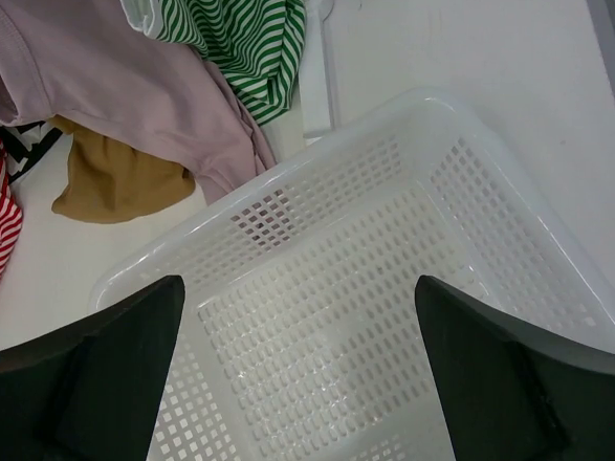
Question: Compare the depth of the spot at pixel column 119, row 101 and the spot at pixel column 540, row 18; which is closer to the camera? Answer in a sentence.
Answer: Of the spot at pixel column 119, row 101 and the spot at pixel column 540, row 18, the lower depth value goes to the spot at pixel column 119, row 101.

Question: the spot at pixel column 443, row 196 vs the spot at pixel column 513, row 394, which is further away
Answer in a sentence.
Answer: In terms of distance to the camera, between the spot at pixel column 443, row 196 and the spot at pixel column 513, row 394 the larger belongs to the spot at pixel column 443, row 196.

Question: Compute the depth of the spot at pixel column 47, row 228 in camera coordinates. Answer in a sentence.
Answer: The camera is separated from the spot at pixel column 47, row 228 by 18.8 inches.

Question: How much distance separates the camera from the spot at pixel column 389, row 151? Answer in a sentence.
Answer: In this image, the depth of the spot at pixel column 389, row 151 is roughly 13.8 inches.

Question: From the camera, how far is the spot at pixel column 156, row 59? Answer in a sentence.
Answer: The photo places the spot at pixel column 156, row 59 at a depth of 14.1 inches.

